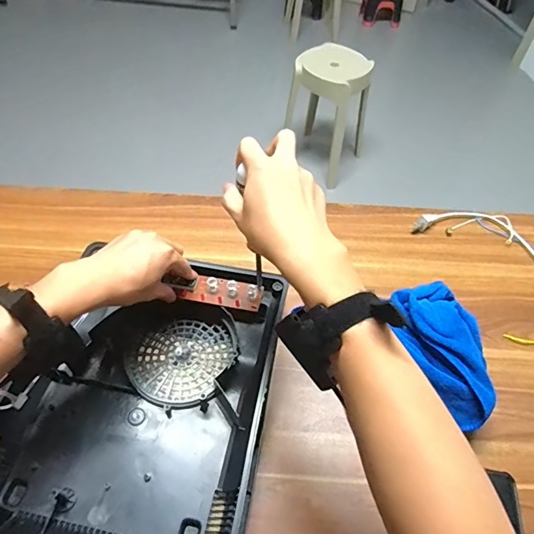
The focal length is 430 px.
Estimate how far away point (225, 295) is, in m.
0.525
